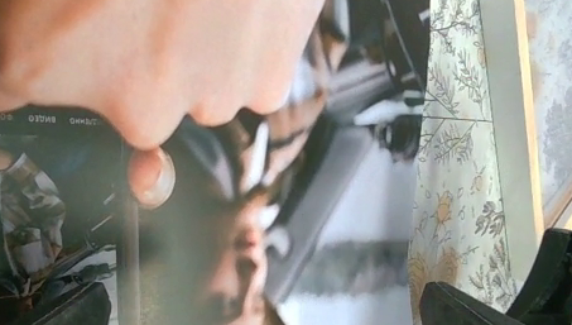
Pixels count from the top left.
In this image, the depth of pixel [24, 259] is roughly 13.6 centimetres.
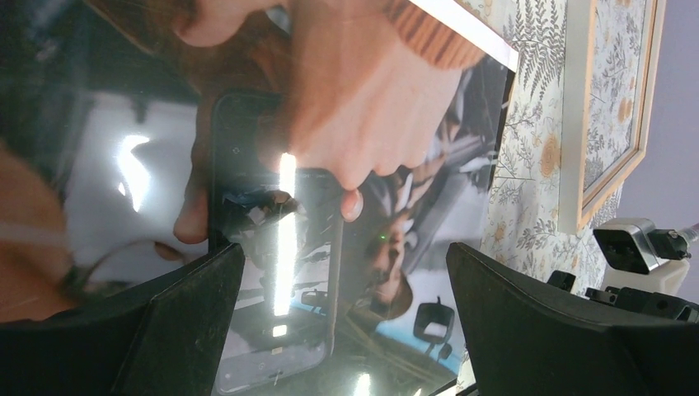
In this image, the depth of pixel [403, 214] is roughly 22.4 centimetres.
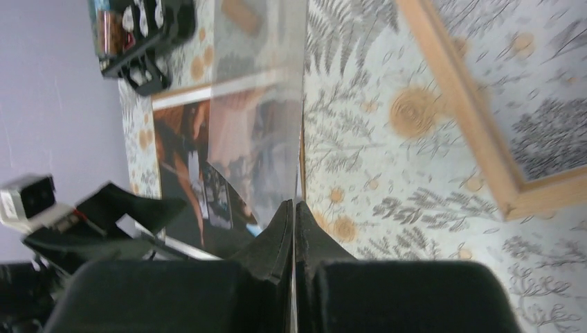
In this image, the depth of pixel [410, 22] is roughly 23.5 centimetres.
